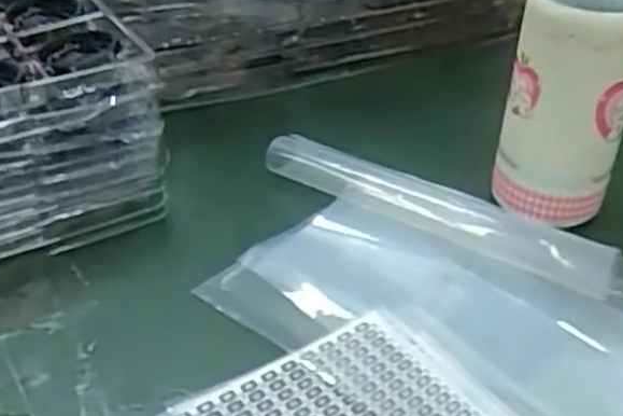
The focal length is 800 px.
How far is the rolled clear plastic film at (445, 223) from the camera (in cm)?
50.9
